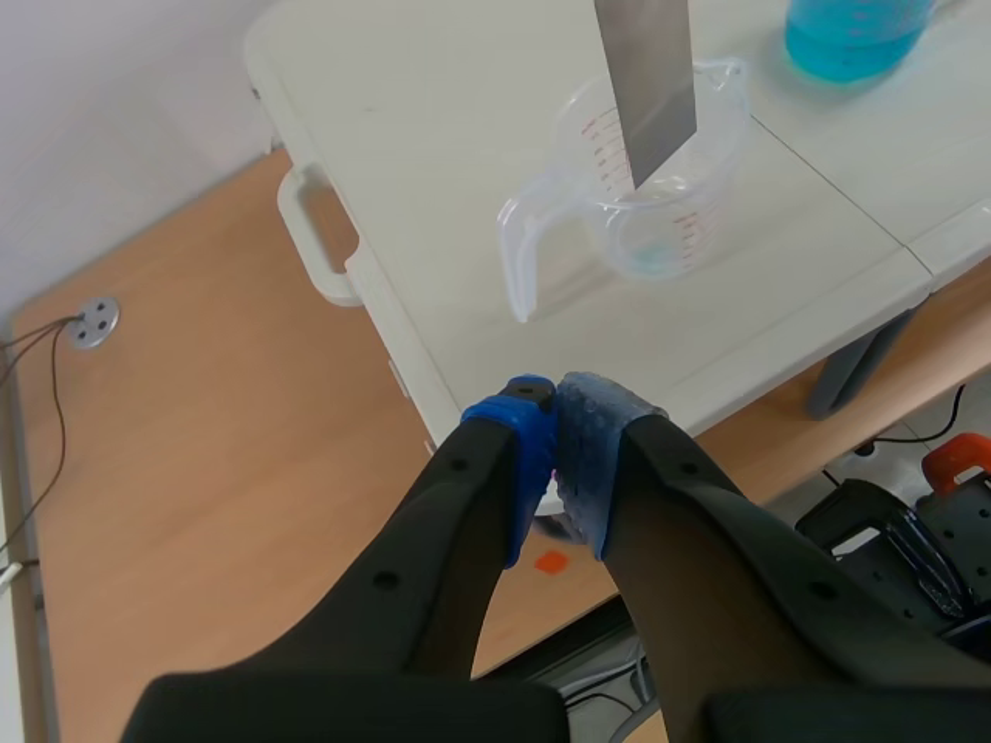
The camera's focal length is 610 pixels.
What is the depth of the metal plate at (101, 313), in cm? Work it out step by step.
Physical span ≈ 7.4 cm
Opposite edges: (73, 343), (115, 300)
Apparent span = √((115 − 73)² + (343 − 300)²) = 60 px
Depth = focal length × physical span ÷ apparent span = 610 × 7.4 ÷ 60 = 75.2 cm
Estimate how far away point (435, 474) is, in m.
0.090
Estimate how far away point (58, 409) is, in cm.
71.7
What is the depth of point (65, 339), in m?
0.760
